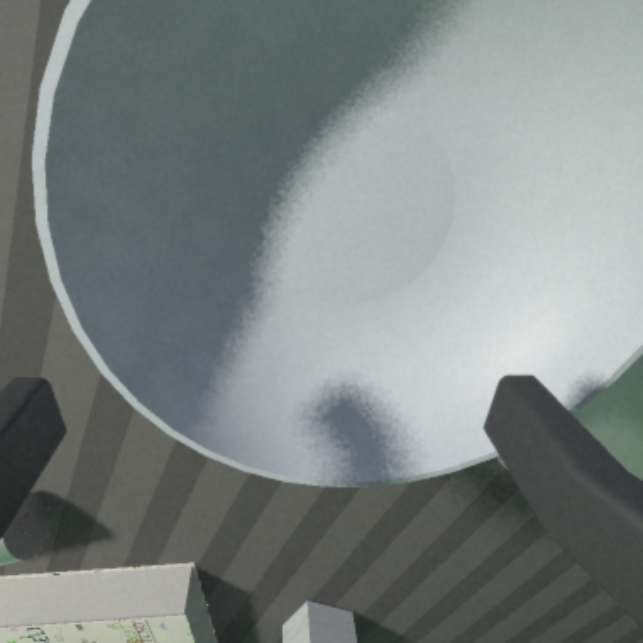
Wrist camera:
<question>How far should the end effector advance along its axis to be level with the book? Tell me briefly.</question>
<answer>The book is 5.1cm ahead.</answer>
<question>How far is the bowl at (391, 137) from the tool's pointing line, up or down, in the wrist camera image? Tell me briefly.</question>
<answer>Target offset 4.9cm up.</answer>
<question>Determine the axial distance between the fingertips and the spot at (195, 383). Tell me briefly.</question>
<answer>5.2cm forward.</answer>
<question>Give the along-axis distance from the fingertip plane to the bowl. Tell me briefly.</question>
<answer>8.3cm from the fingertips.</answer>
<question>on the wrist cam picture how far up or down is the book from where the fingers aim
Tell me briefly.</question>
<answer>Target offset 21.9cm down.</answer>
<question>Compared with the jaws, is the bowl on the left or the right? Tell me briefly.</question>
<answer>From what I can see, right.</answer>
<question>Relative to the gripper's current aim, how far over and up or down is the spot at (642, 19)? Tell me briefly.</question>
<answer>The move is 9.4cm to the right and 8.0cm up.</answer>
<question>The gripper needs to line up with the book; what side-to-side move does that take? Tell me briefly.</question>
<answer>Should be 14.0cm to the left.</answer>
